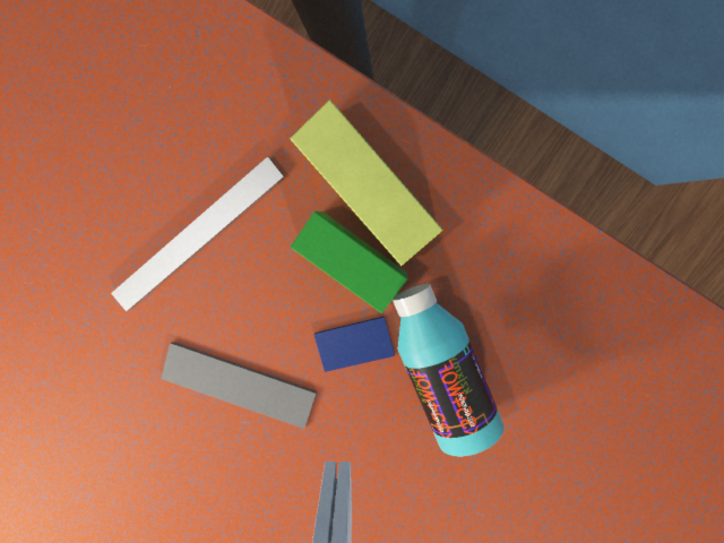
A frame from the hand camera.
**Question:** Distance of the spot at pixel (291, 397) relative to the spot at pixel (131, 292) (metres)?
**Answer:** 0.160

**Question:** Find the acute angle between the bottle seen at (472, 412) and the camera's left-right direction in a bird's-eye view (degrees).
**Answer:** 67

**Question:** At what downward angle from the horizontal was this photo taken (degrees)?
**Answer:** 81

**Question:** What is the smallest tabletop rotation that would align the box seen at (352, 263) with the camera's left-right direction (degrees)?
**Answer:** 36

